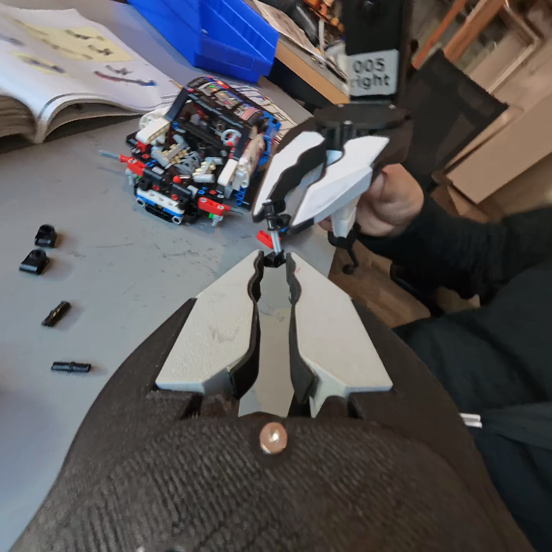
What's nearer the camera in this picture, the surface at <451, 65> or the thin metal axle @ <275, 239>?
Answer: That's the thin metal axle @ <275, 239>.
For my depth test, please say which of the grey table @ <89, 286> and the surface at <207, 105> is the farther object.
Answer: It's the surface at <207, 105>.
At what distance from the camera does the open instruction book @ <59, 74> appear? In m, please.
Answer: Its depth is about 0.212 meters.
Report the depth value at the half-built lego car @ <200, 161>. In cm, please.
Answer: Maybe 23.5 centimeters.
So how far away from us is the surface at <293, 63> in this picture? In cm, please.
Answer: About 59.2 centimeters.
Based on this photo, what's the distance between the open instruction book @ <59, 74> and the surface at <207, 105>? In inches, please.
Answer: I'd say 5.2 inches.
